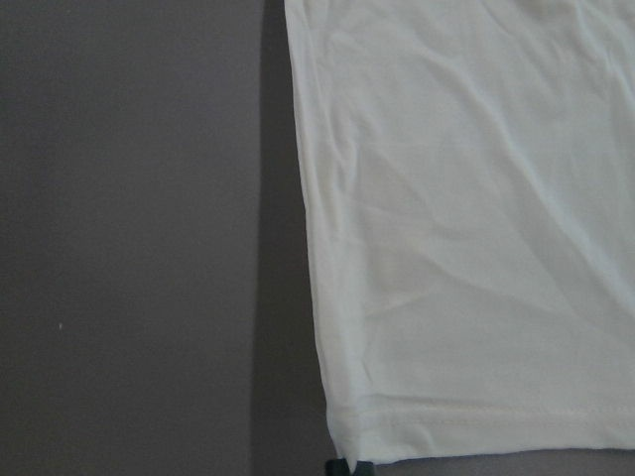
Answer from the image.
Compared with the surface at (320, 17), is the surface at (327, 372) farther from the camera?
No
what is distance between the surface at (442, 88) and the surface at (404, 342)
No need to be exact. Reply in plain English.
They're about 12 cm apart.
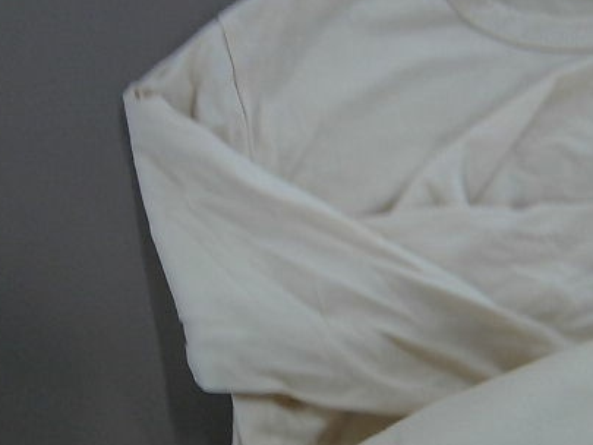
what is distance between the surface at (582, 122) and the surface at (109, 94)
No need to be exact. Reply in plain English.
They're about 24 cm apart.
